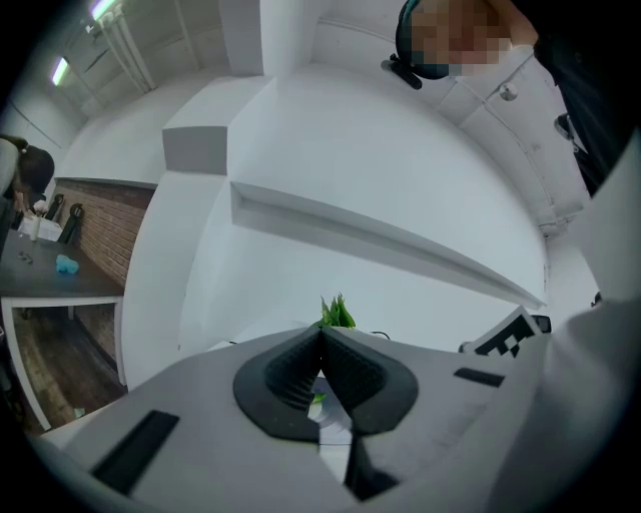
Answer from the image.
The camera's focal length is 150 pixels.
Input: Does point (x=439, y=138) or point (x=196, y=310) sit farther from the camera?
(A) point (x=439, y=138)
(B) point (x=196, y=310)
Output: A
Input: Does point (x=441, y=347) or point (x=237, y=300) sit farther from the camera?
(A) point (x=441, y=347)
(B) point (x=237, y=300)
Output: A
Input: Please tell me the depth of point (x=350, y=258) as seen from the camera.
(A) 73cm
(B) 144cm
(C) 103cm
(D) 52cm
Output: A
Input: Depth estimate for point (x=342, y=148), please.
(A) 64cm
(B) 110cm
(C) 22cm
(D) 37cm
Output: A
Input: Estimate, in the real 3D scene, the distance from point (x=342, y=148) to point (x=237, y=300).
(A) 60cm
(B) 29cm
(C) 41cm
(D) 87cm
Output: D
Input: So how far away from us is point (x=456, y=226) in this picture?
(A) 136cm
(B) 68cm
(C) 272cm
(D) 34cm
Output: B
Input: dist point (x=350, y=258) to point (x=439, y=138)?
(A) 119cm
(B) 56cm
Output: A
